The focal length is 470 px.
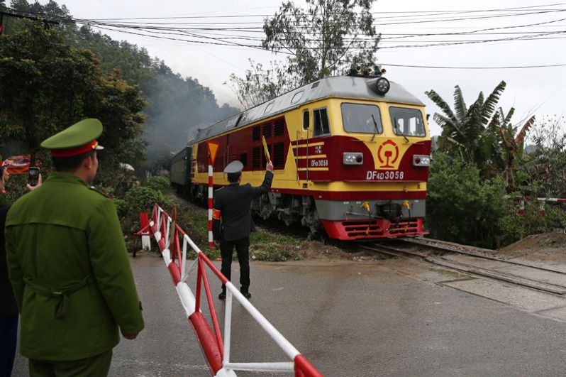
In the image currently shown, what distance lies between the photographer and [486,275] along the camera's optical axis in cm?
745

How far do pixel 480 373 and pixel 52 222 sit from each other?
11.5 ft

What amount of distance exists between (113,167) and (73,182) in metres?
20.7

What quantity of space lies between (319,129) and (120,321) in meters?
8.07

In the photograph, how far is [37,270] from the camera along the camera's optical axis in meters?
2.33

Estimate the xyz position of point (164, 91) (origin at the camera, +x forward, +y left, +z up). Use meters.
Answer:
(56.38, 14.24, 11.72)

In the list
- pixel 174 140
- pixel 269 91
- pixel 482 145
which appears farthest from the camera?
pixel 174 140

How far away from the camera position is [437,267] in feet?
27.3

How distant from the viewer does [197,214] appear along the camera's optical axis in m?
17.7

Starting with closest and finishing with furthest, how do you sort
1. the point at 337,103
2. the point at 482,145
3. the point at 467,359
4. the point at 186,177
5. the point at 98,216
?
the point at 98,216 < the point at 467,359 < the point at 337,103 < the point at 482,145 < the point at 186,177

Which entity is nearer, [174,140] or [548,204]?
[548,204]

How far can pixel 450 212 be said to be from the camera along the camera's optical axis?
13320 millimetres

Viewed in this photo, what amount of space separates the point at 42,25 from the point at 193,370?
18.2 metres

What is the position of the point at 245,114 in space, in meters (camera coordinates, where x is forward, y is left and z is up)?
(14.88, 1.21, 2.35)

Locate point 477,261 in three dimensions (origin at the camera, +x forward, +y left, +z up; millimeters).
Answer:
(8727, -3634, -1364)

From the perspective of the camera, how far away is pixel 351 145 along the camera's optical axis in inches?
380

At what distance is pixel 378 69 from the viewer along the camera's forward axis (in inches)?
425

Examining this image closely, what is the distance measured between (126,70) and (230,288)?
5103cm

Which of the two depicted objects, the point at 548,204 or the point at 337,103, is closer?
the point at 337,103

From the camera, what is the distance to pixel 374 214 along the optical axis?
1005 cm

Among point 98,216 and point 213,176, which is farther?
point 213,176

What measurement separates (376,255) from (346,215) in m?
1.09

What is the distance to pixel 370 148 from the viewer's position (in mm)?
9852
